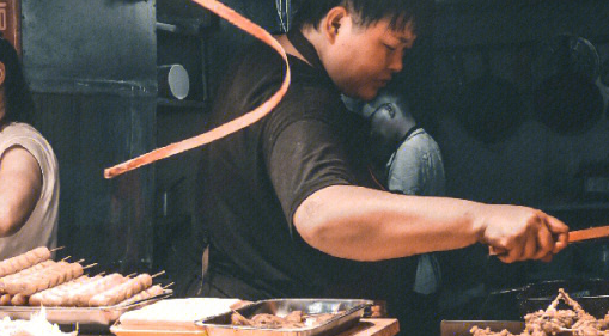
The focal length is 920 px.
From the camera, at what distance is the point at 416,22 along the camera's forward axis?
13.0 feet

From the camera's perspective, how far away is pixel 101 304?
345 centimetres

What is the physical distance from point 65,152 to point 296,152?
125cm

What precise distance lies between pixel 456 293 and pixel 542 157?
25.3 inches

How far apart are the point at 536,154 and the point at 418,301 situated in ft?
2.51

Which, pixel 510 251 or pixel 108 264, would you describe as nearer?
pixel 510 251

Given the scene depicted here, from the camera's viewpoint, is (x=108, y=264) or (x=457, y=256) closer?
(x=457, y=256)

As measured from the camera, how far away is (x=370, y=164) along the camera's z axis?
394cm

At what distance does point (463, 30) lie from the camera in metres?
3.91

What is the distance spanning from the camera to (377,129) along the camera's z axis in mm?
3984

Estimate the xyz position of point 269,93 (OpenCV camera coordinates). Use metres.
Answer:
(-0.16, -0.33, 4.14)

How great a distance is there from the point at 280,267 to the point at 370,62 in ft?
3.20

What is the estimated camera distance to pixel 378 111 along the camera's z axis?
4.00 metres

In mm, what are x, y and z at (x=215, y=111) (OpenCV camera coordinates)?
(-410, -261, 4248)

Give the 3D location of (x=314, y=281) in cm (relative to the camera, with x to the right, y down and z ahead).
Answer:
(4, 49, 401)

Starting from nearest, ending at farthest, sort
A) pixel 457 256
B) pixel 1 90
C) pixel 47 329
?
1. pixel 47 329
2. pixel 457 256
3. pixel 1 90

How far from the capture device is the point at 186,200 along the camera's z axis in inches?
170

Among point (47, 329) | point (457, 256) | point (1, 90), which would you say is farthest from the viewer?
point (1, 90)

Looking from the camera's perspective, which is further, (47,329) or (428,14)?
(428,14)

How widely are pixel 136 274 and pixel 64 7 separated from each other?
1.41 metres

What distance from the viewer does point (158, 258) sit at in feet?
14.8

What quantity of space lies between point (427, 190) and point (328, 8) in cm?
91

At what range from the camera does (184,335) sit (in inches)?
123
